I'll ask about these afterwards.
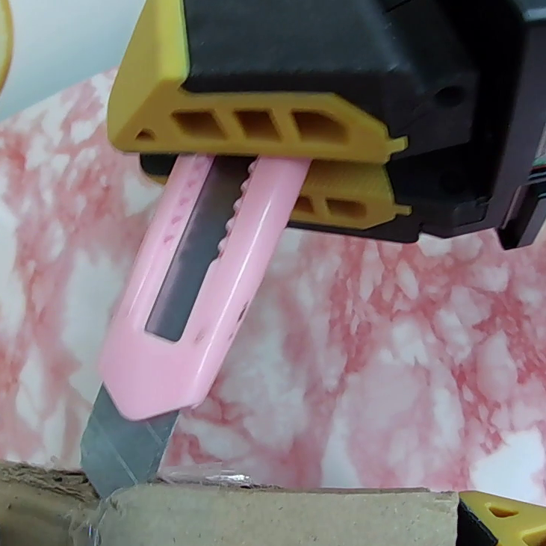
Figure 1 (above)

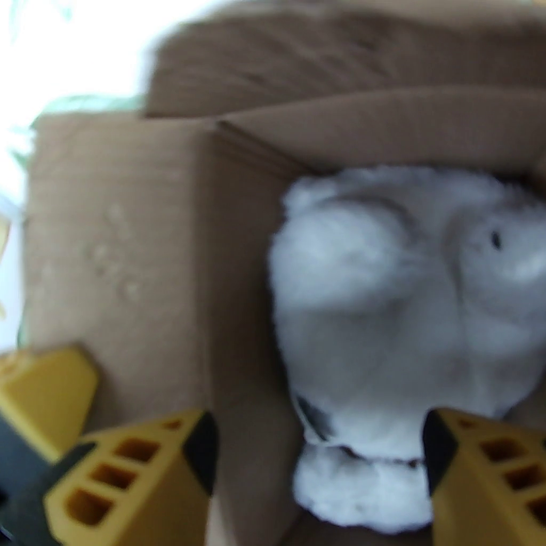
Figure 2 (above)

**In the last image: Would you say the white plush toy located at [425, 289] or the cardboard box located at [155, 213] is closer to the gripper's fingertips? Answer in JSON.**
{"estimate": "white plush toy"}

